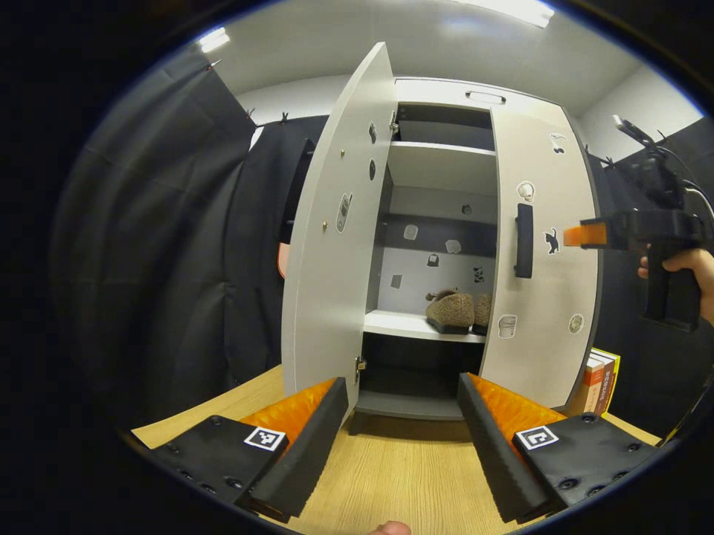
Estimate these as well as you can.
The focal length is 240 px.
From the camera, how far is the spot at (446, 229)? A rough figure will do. 28 in
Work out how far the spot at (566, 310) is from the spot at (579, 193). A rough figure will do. 12 in
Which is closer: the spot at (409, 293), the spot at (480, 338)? The spot at (480, 338)
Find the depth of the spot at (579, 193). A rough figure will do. 12 in
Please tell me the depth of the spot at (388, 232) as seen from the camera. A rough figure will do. 29 in
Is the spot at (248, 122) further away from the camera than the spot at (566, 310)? Yes
